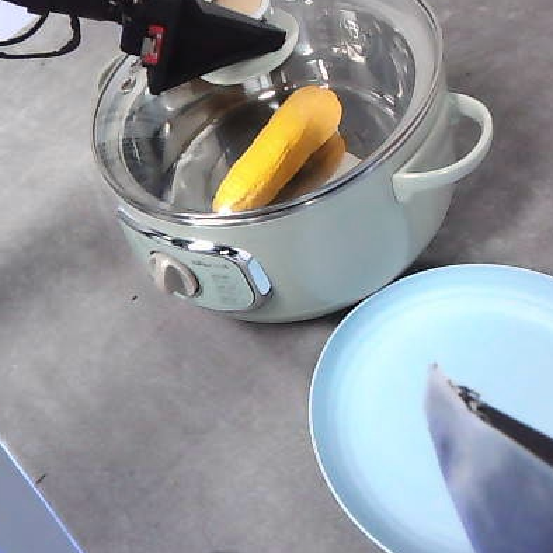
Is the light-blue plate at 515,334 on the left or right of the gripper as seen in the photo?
Right.
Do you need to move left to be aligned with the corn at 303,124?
No.
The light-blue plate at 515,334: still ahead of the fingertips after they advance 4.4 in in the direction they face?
Yes.
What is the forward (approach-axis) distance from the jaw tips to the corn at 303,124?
Approximately 35.7 cm.
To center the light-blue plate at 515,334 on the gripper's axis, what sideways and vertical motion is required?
19.5 cm to the right and 11.2 cm down.
